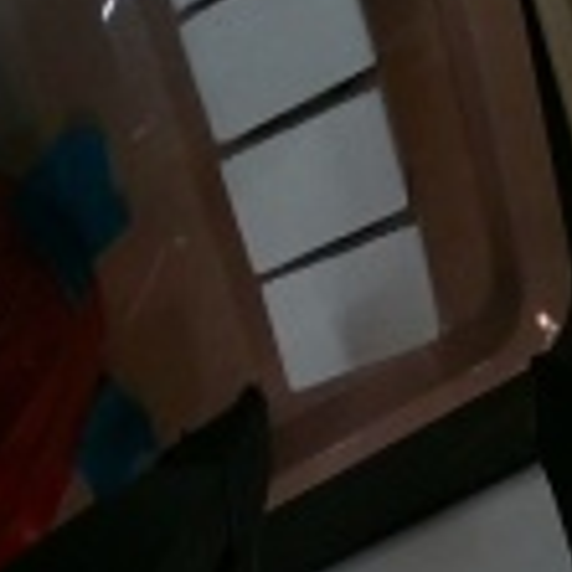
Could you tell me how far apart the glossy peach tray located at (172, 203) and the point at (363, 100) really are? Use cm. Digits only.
6.5
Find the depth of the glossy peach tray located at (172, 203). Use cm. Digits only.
21.7
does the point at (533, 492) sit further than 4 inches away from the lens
Yes
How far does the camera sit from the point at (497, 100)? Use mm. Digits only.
195
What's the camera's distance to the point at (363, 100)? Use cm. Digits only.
17.4
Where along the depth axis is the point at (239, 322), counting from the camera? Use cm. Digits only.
22.2
